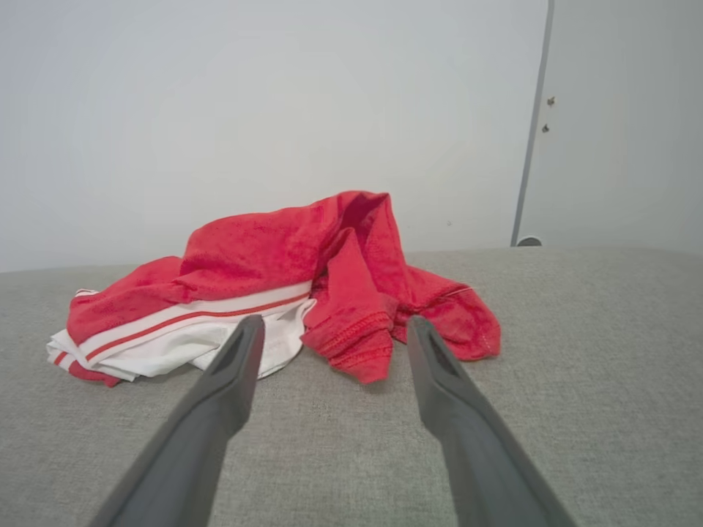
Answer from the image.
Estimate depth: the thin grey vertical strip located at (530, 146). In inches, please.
~21.0 inches
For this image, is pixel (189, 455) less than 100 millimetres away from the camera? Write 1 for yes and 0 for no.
1
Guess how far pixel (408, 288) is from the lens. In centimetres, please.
~25.2 centimetres
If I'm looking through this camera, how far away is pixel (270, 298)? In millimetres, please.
~249 millimetres
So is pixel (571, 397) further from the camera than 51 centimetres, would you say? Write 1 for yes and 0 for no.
0
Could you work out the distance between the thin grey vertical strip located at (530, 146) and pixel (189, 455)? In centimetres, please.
~58.3 centimetres
